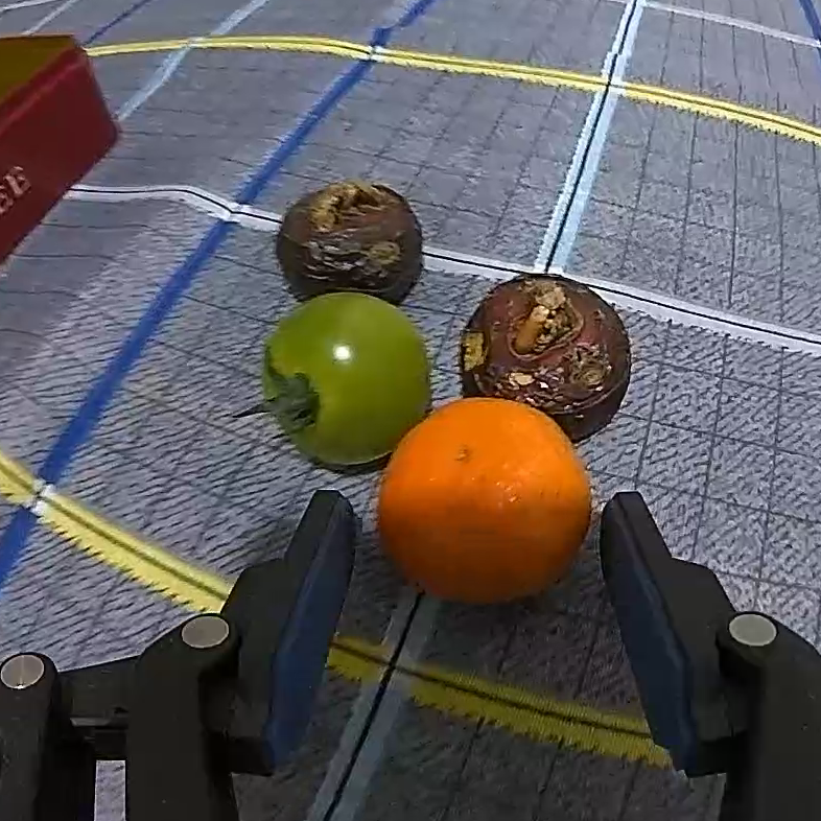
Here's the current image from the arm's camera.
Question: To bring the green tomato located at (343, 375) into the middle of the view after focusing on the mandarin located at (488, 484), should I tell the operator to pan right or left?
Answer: left

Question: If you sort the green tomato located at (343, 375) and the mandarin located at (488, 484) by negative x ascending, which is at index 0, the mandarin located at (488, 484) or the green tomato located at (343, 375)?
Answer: the mandarin

